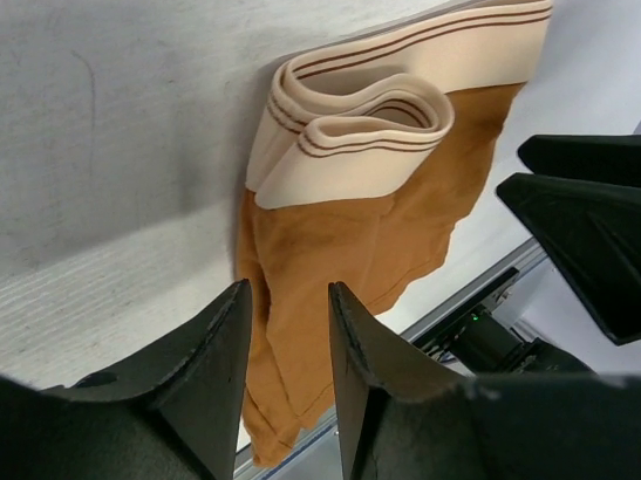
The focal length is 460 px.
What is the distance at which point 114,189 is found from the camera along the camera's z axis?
13.6 centimetres

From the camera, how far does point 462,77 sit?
20.9 centimetres

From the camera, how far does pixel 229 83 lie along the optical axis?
0.140 metres

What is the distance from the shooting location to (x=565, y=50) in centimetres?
28.2

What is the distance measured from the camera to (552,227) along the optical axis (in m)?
0.196

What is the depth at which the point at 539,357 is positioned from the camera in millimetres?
467

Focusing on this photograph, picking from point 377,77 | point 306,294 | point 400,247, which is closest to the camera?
point 377,77

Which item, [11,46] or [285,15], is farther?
[285,15]

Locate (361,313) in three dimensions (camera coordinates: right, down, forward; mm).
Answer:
(10, 18, 112)

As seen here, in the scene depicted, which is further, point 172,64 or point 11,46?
point 172,64

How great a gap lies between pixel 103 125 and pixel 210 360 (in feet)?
0.243

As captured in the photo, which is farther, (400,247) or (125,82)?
(400,247)

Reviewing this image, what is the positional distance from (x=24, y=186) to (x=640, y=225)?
0.207 m

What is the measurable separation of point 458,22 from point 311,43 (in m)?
0.070

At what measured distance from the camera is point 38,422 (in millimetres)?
36

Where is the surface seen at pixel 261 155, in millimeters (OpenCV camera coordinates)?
(-19, -27, 148)

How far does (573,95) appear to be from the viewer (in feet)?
1.101

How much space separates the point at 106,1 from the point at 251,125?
61 millimetres

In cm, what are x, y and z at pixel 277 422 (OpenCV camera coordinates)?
(-2.5, 10.3, 26.0)

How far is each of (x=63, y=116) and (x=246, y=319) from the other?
7.1cm

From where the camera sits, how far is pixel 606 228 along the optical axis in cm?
18.3

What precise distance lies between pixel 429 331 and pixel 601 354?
45.3cm

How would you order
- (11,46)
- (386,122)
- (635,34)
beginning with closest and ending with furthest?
(11,46), (386,122), (635,34)
